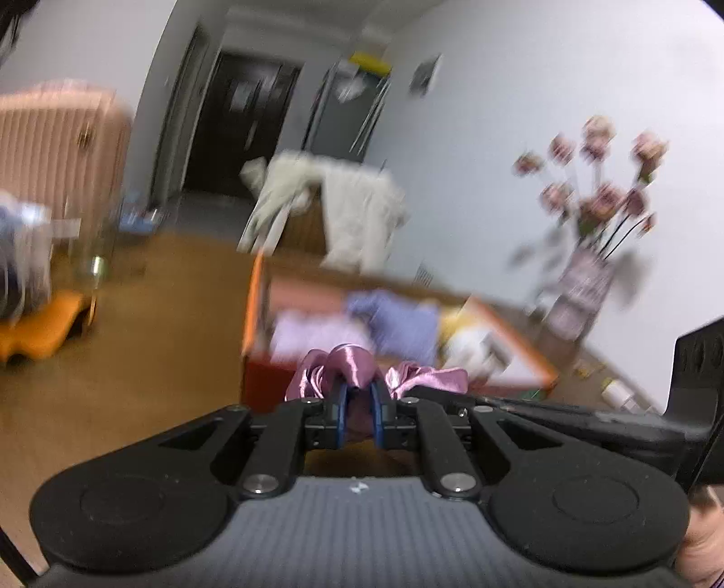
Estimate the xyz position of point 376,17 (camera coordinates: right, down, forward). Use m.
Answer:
(0.161, -2.926, 2.571)

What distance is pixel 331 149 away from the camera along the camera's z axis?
2877mm

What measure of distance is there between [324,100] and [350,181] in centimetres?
203.5

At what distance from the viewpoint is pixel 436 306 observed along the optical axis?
0.505 metres

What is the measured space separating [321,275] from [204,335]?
0.177 meters

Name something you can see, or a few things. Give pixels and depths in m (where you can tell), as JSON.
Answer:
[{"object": "pink satin cloth", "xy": [351, 364]}, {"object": "red box", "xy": [521, 358], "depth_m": 0.391}]

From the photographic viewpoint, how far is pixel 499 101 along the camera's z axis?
1250mm

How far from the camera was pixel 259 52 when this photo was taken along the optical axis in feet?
11.500

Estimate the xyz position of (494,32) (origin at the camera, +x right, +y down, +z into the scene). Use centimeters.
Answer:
(71.4, -144.2, 127.3)

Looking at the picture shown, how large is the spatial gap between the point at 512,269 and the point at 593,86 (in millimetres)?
755

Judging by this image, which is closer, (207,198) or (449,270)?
(449,270)

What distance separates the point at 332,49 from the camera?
12.188 feet

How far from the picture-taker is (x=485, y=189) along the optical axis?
1.323m

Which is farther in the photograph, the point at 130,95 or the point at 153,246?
the point at 130,95

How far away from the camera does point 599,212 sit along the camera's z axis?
607mm

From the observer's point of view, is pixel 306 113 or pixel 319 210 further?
pixel 306 113

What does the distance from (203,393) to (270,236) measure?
2.969 ft

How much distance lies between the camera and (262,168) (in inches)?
42.81
